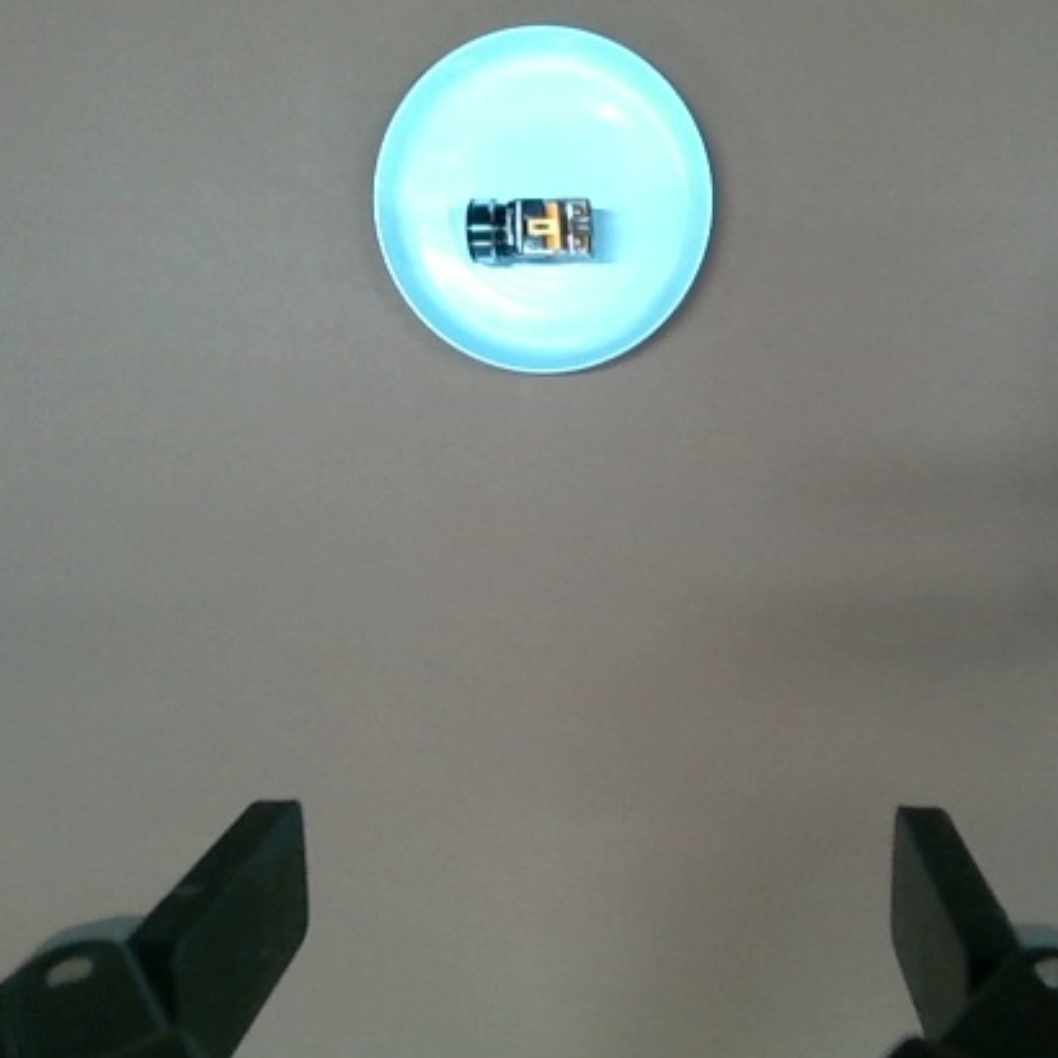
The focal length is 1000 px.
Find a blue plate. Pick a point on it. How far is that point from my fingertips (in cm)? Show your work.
Where the fingertips would meet: at (598, 861), depth ≈ 16.4 cm
Blue plate: at (535, 109), depth ≈ 55.2 cm
Forward = object depth - fingertip depth = 55.2 - 16.4 = 38.8 cm
Right of the fingertips ≈ -5.9 cm
Down from the fingertips ≈ -26.9 cm
Straight-line distance = √(forward² + right² + down²) = √(38.8² + (-5.9)² + (-26.9)²) = 47.6 cm
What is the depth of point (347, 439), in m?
0.58
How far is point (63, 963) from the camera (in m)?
0.10
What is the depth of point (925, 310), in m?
0.57
